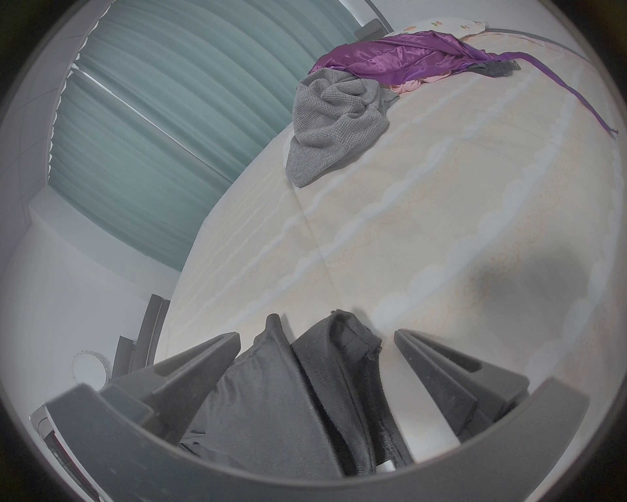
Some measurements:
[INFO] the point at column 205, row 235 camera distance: 74 centimetres
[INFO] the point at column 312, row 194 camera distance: 22 centimetres
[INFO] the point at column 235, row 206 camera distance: 55 centimetres
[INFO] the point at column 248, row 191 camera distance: 52 centimetres
